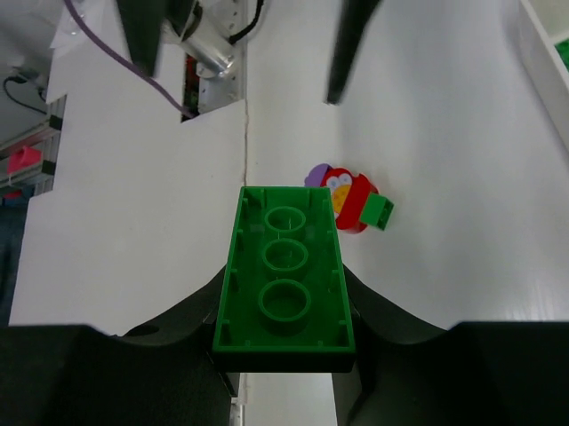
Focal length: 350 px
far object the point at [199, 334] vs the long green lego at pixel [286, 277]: The long green lego at pixel [286, 277].
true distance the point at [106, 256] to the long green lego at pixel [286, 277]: 0.60 meters.
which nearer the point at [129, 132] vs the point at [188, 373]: The point at [188, 373].
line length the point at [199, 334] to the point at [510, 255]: 0.32 meters.
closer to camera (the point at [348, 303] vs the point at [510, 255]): The point at [348, 303].
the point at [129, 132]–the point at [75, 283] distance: 0.29 meters.
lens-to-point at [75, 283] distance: 0.63 meters.
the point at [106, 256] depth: 0.60 meters.
